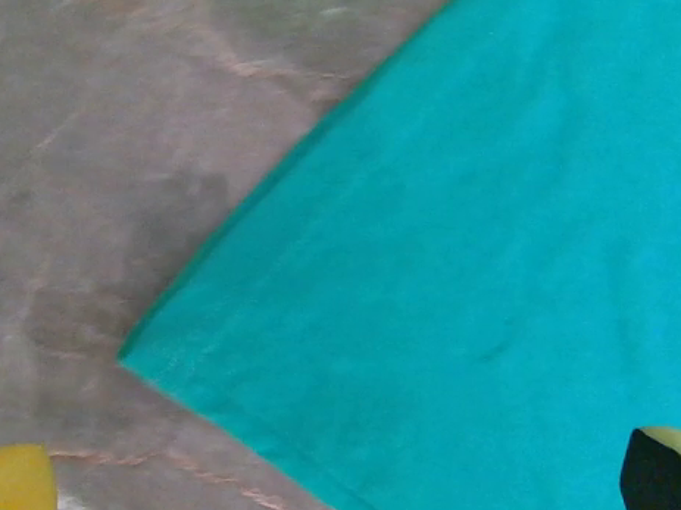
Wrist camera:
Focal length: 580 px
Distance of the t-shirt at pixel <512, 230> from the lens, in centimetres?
18.3 cm

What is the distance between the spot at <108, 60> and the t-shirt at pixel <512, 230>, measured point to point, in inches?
5.0 in

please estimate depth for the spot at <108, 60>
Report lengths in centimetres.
14.9 cm

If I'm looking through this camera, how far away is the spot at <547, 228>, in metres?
0.187 m

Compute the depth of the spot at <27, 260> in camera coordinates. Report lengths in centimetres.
14.7 cm

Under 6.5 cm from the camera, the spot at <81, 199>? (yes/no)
no

